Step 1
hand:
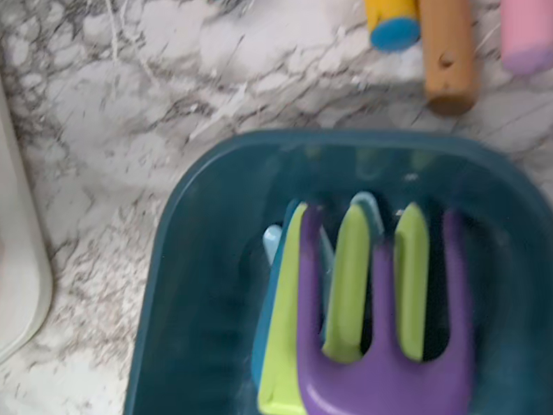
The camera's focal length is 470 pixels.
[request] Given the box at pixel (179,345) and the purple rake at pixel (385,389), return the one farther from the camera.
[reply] The box
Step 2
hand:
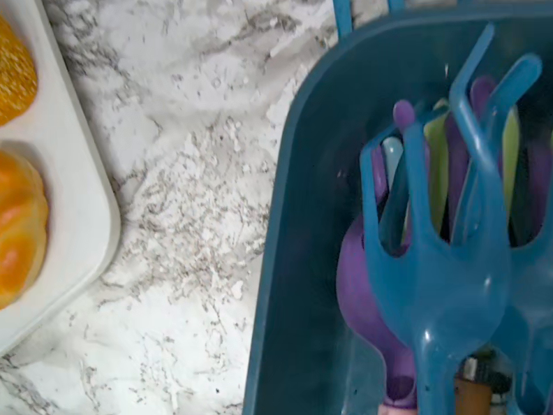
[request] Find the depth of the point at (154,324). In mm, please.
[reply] 305mm
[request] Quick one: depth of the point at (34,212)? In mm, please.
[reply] 350mm
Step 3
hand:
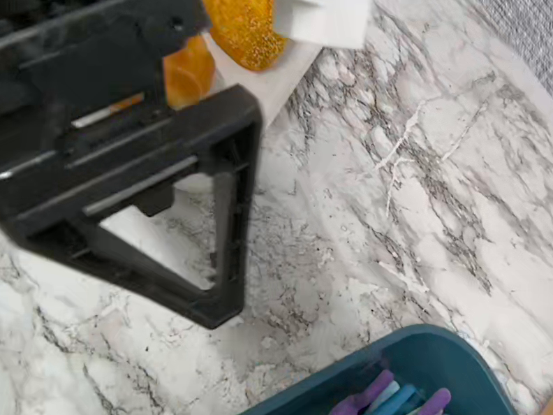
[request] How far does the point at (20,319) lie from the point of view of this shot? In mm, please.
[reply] 285mm
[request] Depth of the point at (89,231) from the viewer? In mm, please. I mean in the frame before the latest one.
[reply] 340mm
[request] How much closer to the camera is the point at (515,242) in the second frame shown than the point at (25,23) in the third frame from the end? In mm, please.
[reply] 259mm
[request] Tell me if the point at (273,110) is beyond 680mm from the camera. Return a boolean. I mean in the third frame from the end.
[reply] False
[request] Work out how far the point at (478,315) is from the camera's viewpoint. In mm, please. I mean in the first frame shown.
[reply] 192mm
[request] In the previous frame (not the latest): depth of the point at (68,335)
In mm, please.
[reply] 342mm
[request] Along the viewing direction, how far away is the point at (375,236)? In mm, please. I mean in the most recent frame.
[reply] 394mm
